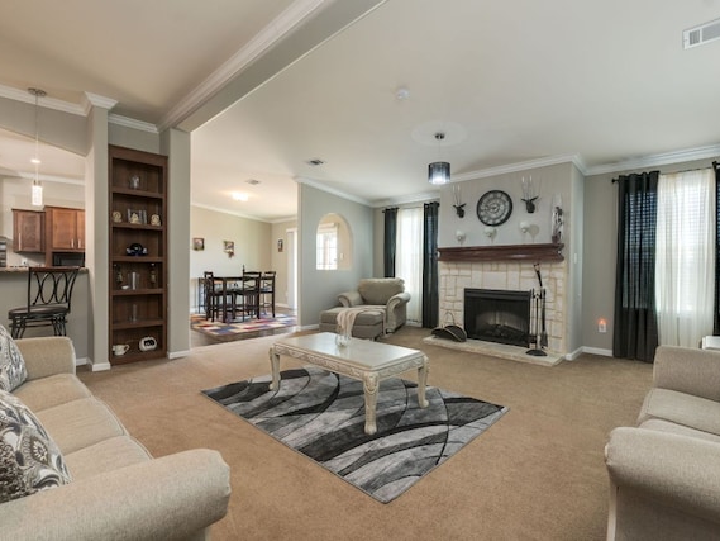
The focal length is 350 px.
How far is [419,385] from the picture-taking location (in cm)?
280

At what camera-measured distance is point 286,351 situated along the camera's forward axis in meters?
3.03

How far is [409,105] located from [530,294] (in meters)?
2.92

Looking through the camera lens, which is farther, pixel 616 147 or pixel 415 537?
pixel 616 147

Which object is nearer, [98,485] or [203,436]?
[98,485]

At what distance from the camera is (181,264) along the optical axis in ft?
14.3

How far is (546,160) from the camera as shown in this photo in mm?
4479

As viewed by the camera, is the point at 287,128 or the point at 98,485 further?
the point at 287,128

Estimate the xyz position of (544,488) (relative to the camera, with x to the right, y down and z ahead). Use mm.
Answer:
(975, 1146, 1821)

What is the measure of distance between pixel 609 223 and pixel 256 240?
27.5 ft

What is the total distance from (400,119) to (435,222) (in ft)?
9.91

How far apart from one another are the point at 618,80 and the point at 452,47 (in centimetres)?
142

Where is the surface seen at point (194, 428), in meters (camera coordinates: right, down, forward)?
(-1.14, 1.10, 2.47)

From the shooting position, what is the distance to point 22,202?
625 cm

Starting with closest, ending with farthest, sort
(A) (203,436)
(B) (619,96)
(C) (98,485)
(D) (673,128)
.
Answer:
(C) (98,485) → (A) (203,436) → (B) (619,96) → (D) (673,128)

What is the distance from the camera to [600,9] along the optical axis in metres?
2.06

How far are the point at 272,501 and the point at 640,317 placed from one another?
15.5 ft

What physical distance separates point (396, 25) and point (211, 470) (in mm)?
2624

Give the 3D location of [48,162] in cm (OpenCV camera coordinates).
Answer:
(-494, -171, 572)

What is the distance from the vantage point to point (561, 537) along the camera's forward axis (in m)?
1.49

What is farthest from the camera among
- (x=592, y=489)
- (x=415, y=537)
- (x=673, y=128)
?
(x=673, y=128)

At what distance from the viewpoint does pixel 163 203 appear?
434cm

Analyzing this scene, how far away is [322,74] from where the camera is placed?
2.93 m
